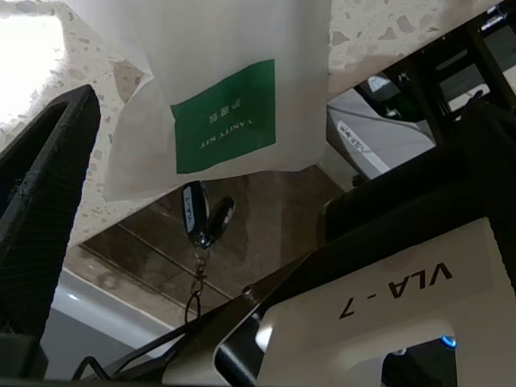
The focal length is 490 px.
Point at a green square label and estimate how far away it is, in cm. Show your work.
Pixel: (228, 115)
Endpoints: (175, 136), (275, 99)
Size in pixels = √((275 − 175)² + (136 − 99)²) = 107 px
Real size ≈ 2.8 cm
Depth = focal length × real size / size in pixels = 490 × 2.8 / 107 = 12.8 cm
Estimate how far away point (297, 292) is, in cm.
29.3
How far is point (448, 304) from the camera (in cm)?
20.4
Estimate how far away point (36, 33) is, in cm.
13.3
